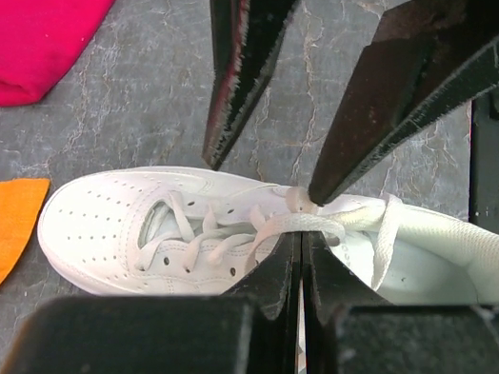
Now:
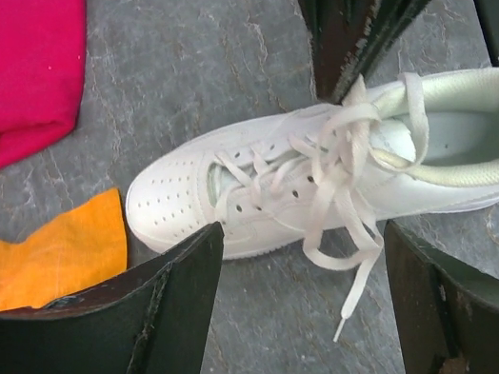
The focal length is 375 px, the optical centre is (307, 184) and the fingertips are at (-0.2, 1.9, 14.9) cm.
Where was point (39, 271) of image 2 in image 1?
out of view
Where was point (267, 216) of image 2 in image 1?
[192, 281]
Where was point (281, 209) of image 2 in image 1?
[210, 281]
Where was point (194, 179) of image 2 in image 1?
[134, 209]
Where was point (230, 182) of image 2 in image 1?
[171, 229]
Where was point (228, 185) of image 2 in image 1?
[166, 231]
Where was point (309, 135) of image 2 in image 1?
[273, 216]
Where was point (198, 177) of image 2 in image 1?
[139, 209]
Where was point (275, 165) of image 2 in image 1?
[225, 232]
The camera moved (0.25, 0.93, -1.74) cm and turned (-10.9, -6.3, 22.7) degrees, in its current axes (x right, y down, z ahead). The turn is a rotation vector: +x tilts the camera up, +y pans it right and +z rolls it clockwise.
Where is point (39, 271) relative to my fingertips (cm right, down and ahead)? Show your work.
In image 1: out of view, so can't triangulate
Depth by eye ≈ 26.1 cm
Right of the camera ≈ -18.9 cm
Down from the camera ≈ 6.2 cm
Offset = (right, down, depth) - fingertips = (-18.9, 6.2, 26.1) - (-0.2, 1.9, 14.9) = (-18.7, 4.3, 11.2) cm
Is that point where the fingertips would close? no
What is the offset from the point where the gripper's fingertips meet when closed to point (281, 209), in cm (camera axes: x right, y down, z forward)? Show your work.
In image 1: (210, 281)
Lens distortion: small
Corrected for the turn = (210, 281) rotated by (10.9, 6.3, -22.7) degrees = (283, 229)
Disparity in y = 229 - 209 = 20 px
Pixels from centre = 229 - 184 = 45 px
Depth = (focal length × move down - pixels from centre × move ahead) / disparity = (375 × 0.93 - 45 × (-1.74)) / 20 = (348.75 - (-78.3)) / 20 = 427.05 / 20 = 21.4 cm
Right of the camera = (x - centre x) × depth / focal length = (281 - 307) × 21.4 / 375 = -1.5 cm
Down from the camera = (y - centre y) × depth / focal length = (209 - 184) × 21.4 / 375 = 1.4 cm
Offset = (right, down, depth) - fingertips = (-1.5, 1.4, 21.4) - (-0.2, 1.9, 14.9) = (-1.3, -0.5, 6.5) cm
Is that point where the fingertips would close? no
